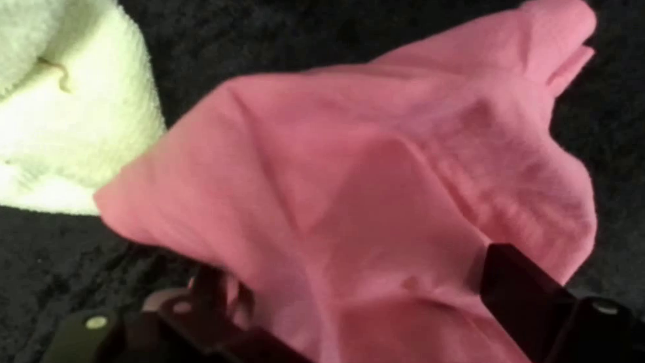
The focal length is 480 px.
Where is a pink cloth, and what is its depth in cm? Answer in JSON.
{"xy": [356, 183], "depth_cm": 15.8}
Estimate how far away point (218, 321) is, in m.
0.108
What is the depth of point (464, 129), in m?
0.151
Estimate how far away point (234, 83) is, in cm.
14.8
